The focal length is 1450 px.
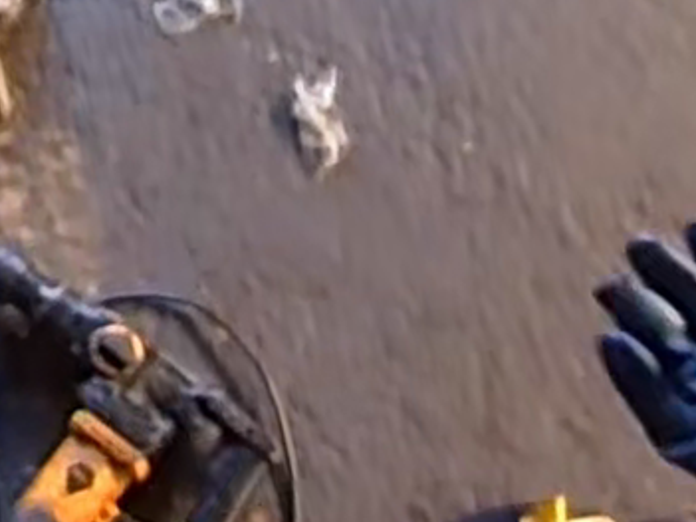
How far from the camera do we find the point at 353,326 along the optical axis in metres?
1.62

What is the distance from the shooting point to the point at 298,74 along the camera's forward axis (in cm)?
166.7

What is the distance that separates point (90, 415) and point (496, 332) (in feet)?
1.54

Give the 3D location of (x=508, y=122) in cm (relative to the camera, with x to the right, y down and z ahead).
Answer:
(17.9, -15.7, 170.1)

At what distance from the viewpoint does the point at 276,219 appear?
5.360 ft

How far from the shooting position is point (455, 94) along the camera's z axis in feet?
5.60

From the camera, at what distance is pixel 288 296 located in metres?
1.62

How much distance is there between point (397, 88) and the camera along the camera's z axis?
169.8cm

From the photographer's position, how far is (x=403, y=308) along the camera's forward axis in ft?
5.38

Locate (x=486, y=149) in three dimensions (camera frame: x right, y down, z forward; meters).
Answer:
(0.154, -0.125, 1.687)

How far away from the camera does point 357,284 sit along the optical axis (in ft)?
5.37

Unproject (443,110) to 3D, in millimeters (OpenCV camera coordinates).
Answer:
(106, -172, 1697)

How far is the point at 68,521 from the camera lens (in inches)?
55.63

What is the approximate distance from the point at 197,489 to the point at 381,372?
0.24 m

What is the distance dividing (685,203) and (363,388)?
425 mm
